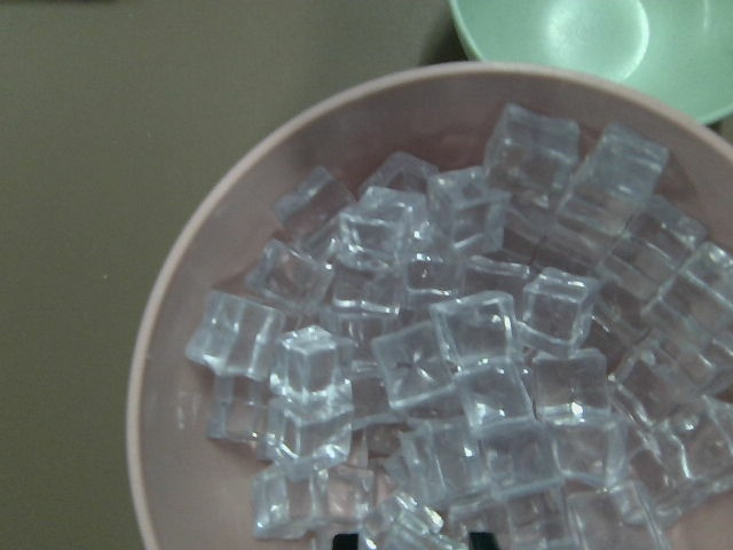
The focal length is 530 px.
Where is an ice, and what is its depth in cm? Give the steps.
Location: (233, 340)
Opposite edges: (222, 375), (247, 298)
Size in the image = sqrt((247 - 222)^2 + (375 - 298)^2) = 81 px
Real size: about 2.7 cm
Distance from the camera = focal length * real size / size in the image = 530 * 2.7 / 81 = 17.7 cm
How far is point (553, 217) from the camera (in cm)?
17.2
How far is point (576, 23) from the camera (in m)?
0.238
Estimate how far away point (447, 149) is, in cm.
17.3
